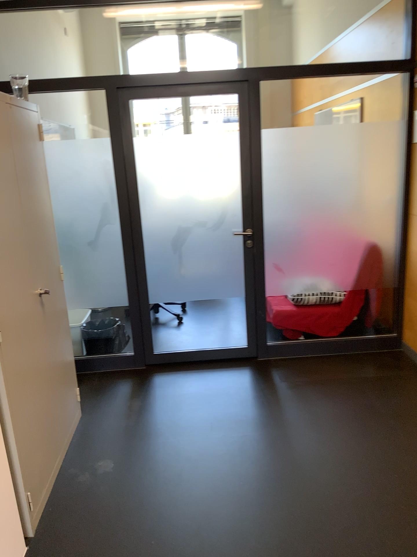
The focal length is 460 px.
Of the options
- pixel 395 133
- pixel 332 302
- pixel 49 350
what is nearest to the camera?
pixel 49 350

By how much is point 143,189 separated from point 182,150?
1.31 feet

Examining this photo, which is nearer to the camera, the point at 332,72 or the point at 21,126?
the point at 21,126

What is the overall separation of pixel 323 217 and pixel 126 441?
2081mm

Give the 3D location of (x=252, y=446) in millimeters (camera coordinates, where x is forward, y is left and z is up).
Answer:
(2564, -246, -963)

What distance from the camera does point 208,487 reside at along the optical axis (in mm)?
2256

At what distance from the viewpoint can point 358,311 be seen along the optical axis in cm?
373

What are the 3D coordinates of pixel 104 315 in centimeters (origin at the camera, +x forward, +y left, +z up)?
(384, 86, -36)

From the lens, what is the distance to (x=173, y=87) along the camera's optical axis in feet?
10.4

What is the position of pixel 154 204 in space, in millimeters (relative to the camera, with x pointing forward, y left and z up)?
(3398, 393, 498)

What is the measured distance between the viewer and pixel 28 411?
2066 mm

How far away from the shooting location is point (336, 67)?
319 centimetres

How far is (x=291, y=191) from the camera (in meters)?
3.40

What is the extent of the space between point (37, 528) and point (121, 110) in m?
2.53

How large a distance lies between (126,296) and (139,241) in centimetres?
42

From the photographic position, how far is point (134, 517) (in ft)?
6.84

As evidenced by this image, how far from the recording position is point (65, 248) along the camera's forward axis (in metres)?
3.42

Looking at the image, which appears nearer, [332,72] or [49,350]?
[49,350]

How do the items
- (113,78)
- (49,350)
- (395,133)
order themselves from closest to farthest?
(49,350) → (113,78) → (395,133)

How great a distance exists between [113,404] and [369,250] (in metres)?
2.21

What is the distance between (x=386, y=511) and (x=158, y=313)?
81.9 inches

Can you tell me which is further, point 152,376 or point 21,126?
point 152,376

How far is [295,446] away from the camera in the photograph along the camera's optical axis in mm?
2541
